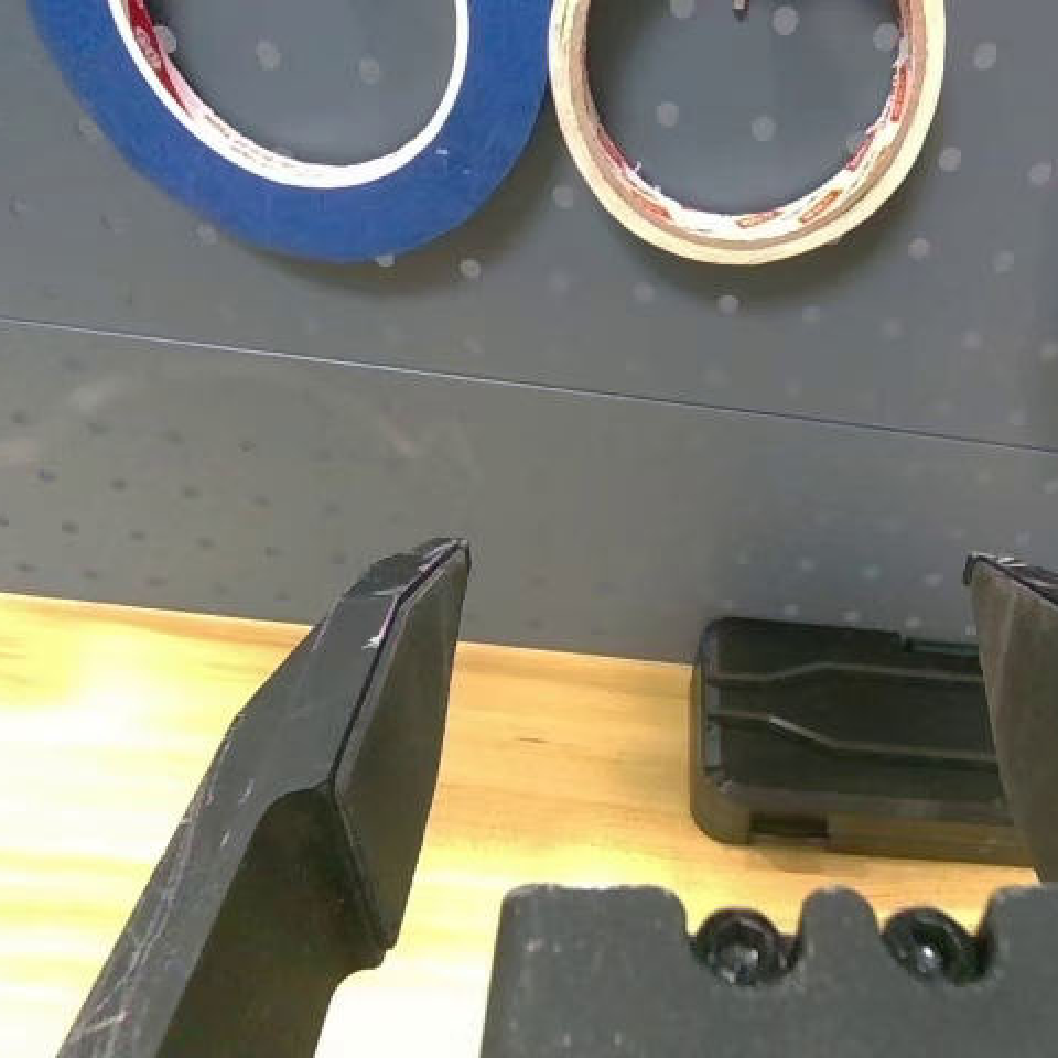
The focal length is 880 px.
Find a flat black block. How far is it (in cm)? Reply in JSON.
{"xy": [860, 739], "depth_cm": 30.5}
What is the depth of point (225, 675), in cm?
32.7
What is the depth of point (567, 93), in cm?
19.9
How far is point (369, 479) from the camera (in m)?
0.299
